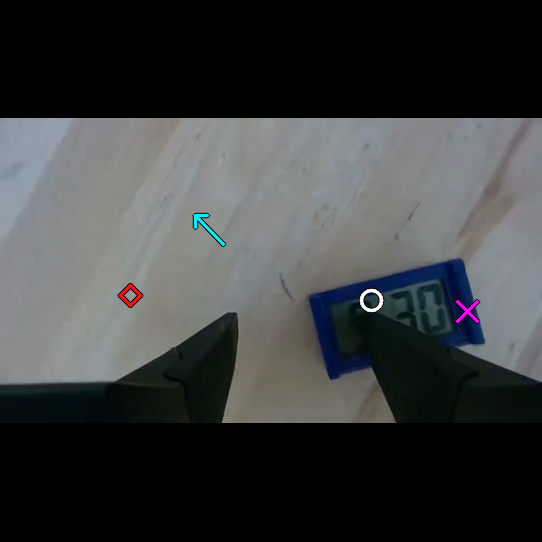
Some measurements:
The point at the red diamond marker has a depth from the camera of 12.7 centimeters.
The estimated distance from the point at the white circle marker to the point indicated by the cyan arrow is 8.4 centimeters.
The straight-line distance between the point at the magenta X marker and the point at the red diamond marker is 14.4 centimeters.
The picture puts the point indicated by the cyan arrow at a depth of 12.2 centimeters.
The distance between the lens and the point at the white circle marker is 11.2 centimeters.
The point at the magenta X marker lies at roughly 10.7 centimeters from the camera.
